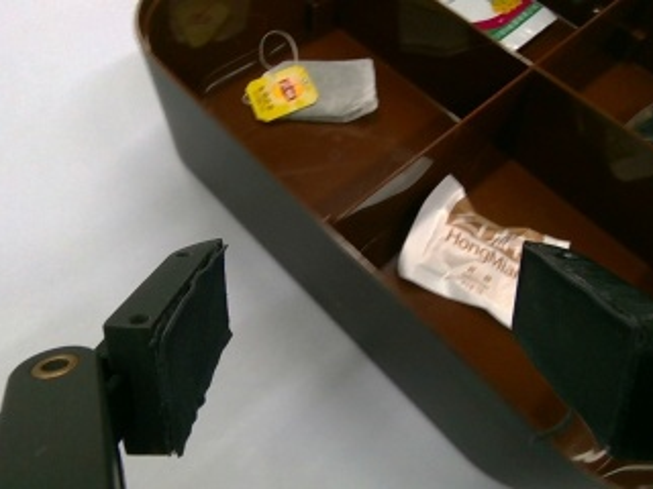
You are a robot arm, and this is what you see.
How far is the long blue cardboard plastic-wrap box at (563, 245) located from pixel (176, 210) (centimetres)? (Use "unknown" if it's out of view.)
unknown
Nearer to camera: pixel (456, 459), or pixel (162, 408)?
That would be pixel (162, 408).
At which pixel can you see any tray wall, and how far away, in centimetres? (Use "unknown" if it's out of view.)
(309, 265), 16.0 centimetres
